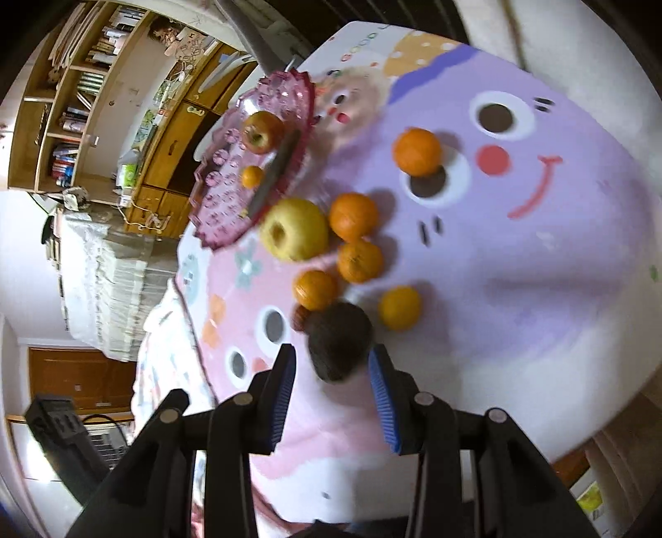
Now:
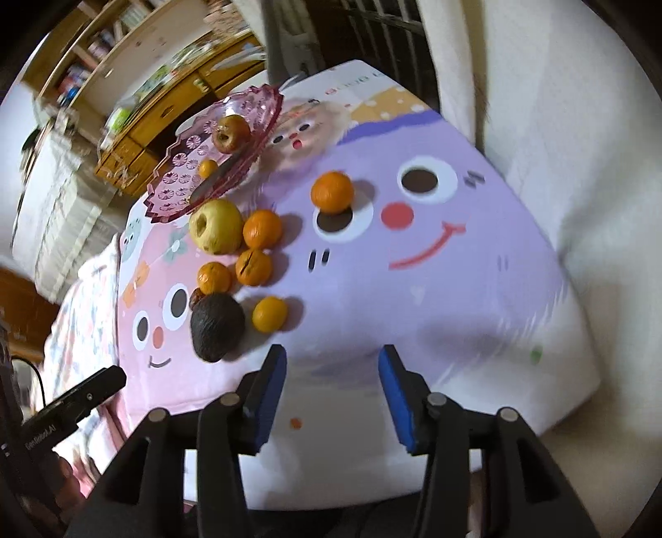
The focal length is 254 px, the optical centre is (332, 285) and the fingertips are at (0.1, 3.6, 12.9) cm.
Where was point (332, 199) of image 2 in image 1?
[424, 159]
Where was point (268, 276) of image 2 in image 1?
[380, 266]
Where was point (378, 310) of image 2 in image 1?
[515, 267]
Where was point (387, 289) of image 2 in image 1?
[517, 242]
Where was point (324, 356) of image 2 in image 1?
[473, 334]
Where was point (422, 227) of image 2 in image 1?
[523, 166]
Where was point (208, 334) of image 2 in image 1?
[336, 351]
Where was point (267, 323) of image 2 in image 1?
[403, 317]
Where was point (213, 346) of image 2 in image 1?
[343, 362]
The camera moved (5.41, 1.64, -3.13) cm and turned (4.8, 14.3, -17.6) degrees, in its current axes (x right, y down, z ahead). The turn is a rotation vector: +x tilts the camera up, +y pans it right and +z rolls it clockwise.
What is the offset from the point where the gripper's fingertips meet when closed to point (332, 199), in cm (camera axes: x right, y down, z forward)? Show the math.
Same point in image 1: (424, 159)
Lens distortion: too large to triangulate
Estimated depth: about 23.6 cm
Right of the camera: about 0.0 cm
Down from the camera: about -8.3 cm
Offset = (right, down, depth) - fingertips = (0.0, -8.3, 23.6) - (0.1, 3.6, 12.9) = (-0.1, -11.9, 10.7) cm
Between the fingers? no
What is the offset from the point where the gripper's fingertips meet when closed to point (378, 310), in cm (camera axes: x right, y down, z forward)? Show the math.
Same point in image 1: (515, 267)
Lens distortion: too large to triangulate
Estimated depth: about 22.1 cm
Right of the camera = (x - centre x) * depth / focal length = (378 - 332) * 22.1 / 254 = 4.0 cm
Down from the camera = (y - centre y) * depth / focal length = (310 - 285) * 22.1 / 254 = 2.2 cm
Offset = (right, down, depth) - fingertips = (4.0, 2.2, 22.1) - (0.1, 3.6, 12.9) = (3.9, -1.4, 9.2) cm
Between the fingers? no
